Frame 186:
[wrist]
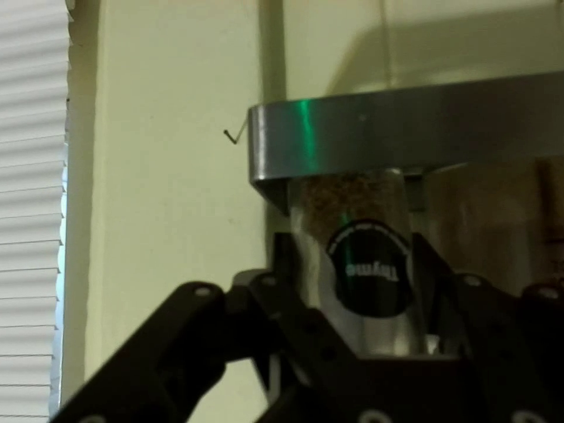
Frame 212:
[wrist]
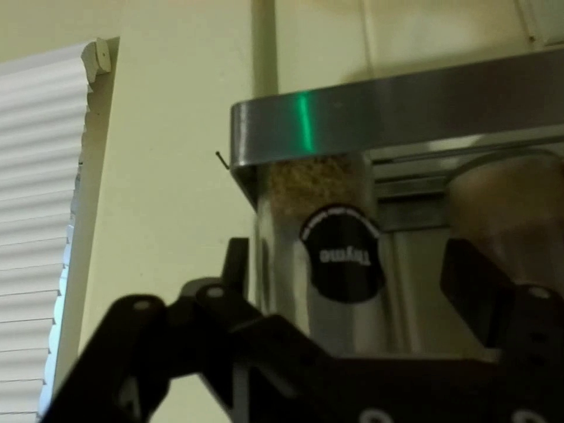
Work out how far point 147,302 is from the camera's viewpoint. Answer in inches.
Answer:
around 4.3 inches
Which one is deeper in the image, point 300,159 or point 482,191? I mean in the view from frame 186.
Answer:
point 482,191
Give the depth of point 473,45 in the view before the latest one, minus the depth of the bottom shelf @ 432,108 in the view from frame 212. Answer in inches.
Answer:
3.6 inches
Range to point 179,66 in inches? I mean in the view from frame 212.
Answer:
around 9.8 inches
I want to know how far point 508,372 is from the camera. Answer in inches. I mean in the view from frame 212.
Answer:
around 3.2 inches
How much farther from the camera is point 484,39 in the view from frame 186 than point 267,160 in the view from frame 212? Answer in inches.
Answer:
3.5 inches
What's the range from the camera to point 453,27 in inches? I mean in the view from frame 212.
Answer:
around 9.9 inches
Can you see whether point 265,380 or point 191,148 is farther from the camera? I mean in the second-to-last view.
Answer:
point 191,148
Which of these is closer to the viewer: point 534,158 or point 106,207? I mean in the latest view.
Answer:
point 534,158
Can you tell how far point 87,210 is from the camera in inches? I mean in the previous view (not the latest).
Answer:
around 13.2 inches
